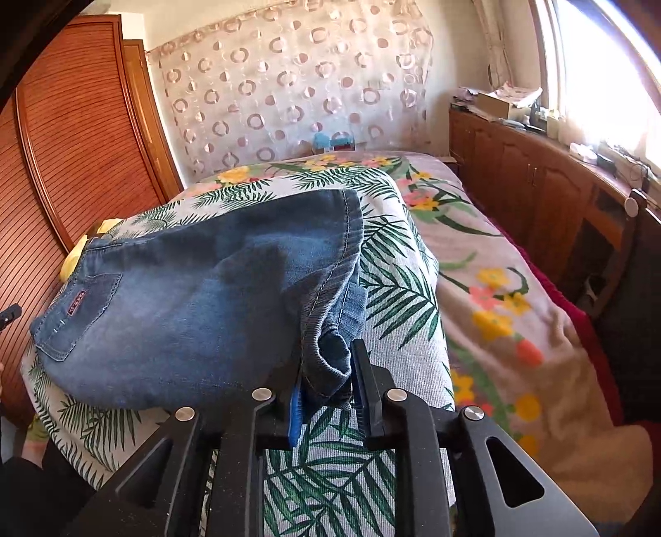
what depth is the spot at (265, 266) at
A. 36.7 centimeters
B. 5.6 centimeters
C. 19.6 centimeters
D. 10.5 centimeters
C
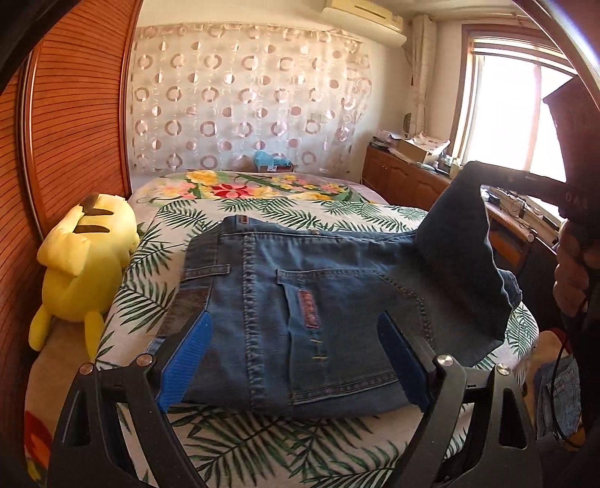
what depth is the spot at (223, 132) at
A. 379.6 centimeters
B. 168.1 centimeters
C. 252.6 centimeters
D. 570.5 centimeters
B
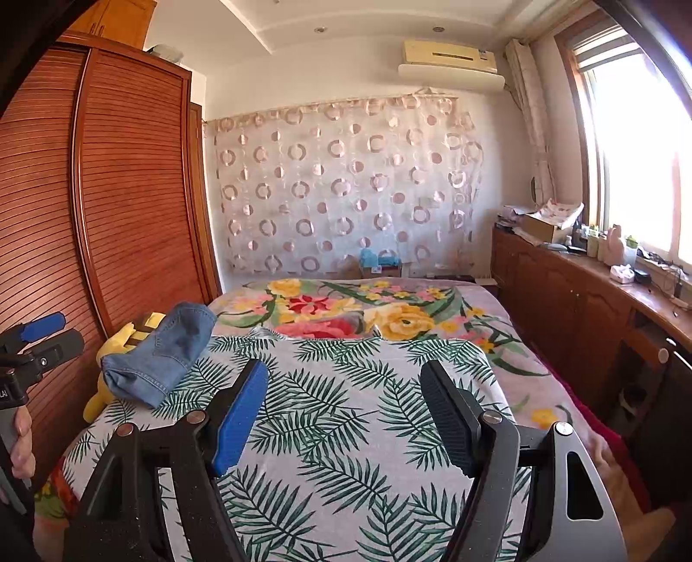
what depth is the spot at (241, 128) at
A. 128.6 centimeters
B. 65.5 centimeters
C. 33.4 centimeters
A
